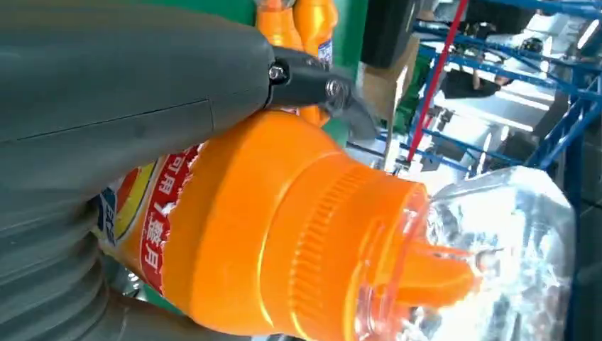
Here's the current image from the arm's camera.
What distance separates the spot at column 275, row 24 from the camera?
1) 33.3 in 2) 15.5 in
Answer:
2
